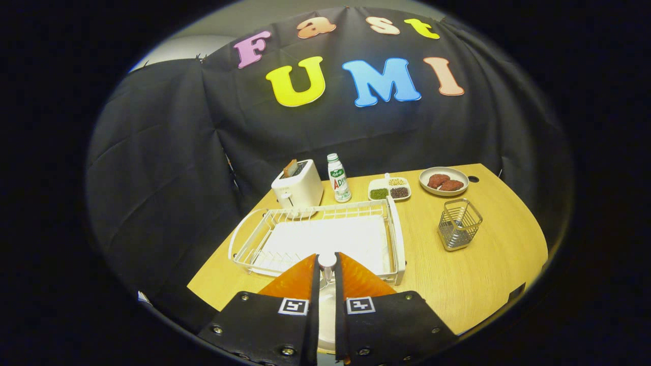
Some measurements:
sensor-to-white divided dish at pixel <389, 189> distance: 577 millimetres
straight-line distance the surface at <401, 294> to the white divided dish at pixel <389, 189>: 548 millimetres
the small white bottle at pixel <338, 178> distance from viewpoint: 556 millimetres
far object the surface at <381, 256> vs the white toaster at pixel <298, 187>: The white toaster at pixel <298, 187>
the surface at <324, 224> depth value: 495 millimetres
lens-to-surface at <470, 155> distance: 670 millimetres
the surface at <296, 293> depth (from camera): 73 millimetres
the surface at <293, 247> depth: 429 millimetres
